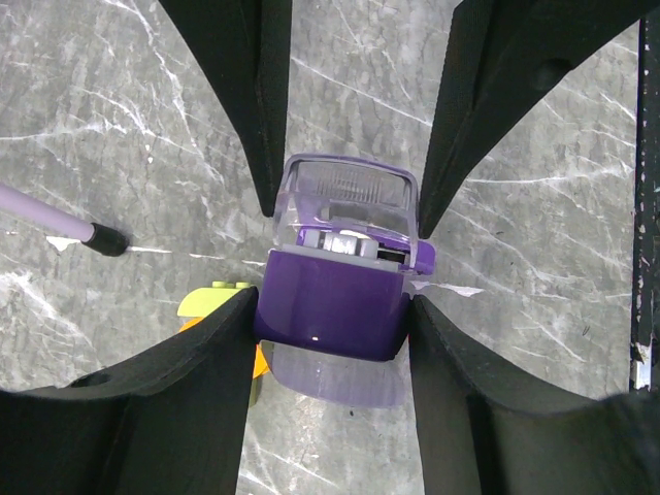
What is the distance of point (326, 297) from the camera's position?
0.119m

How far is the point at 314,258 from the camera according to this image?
121 millimetres

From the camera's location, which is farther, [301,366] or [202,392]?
[301,366]

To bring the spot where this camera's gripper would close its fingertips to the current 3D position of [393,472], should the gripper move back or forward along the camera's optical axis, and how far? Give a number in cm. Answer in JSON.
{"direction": "forward", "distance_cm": 14.3}

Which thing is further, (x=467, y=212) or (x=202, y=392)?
(x=467, y=212)

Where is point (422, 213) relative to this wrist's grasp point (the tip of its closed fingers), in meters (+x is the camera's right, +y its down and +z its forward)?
(0.029, -0.030, 0.000)

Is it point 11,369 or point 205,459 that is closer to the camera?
point 205,459

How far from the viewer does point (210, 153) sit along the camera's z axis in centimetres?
34.5

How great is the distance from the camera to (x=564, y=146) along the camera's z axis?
0.317 m

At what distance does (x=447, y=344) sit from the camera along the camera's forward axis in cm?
9.8

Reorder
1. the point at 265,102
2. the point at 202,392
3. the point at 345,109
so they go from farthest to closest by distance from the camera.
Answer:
the point at 345,109, the point at 265,102, the point at 202,392

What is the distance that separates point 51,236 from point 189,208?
108 millimetres

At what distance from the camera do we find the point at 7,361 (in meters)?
0.333

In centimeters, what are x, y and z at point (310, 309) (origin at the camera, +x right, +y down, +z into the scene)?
(-0.5, 1.6, 11.8)

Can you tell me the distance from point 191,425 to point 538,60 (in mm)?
100

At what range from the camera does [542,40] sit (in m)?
0.085

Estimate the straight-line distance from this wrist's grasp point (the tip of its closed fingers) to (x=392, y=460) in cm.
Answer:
19.4

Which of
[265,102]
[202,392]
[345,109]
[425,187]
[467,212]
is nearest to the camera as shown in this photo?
[202,392]

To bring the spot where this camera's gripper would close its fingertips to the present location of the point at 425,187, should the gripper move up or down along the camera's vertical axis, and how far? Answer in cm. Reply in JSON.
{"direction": "up", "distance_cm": 3.9}

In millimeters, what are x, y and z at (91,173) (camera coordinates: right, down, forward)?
(-183, -57, 352)

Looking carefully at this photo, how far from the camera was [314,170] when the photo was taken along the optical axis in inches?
5.34

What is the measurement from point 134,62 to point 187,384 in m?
0.358

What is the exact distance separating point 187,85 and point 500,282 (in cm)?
28.2

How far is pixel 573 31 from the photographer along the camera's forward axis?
8.1 cm

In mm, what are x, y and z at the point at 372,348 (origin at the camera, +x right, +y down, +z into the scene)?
(11, 26, 116)

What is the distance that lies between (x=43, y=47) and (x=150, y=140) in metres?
0.128
